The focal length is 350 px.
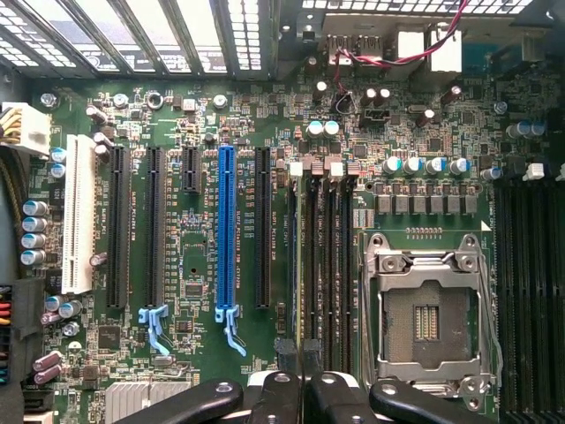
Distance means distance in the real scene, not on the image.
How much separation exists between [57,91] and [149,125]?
5.9 cm

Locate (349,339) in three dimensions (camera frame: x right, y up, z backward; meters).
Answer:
(0.039, -0.072, -0.201)

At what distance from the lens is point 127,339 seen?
0.199 metres

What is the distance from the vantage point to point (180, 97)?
20.8cm

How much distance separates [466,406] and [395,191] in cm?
13.5

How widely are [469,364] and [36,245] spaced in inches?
10.12

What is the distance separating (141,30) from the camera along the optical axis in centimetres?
16.0

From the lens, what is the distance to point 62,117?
0.204 metres

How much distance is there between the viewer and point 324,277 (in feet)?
0.667

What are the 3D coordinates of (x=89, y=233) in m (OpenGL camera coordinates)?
(-0.109, -0.010, -0.196)

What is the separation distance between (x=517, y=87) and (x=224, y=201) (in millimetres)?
196

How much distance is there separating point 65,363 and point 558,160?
1.049ft

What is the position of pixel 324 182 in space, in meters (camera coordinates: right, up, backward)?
(0.025, 0.019, -0.202)

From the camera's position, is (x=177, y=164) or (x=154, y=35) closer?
(x=154, y=35)

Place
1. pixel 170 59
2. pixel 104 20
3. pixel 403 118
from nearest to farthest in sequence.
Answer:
1. pixel 104 20
2. pixel 170 59
3. pixel 403 118

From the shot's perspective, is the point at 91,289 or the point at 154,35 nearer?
the point at 154,35

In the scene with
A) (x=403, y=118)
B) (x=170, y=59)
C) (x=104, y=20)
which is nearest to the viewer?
(x=104, y=20)

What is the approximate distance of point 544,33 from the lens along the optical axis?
19.2 centimetres

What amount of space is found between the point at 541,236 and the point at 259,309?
0.578 ft

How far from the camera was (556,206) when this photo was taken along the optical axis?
211 mm

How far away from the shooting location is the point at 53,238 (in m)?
0.200

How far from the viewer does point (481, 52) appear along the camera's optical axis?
0.678ft
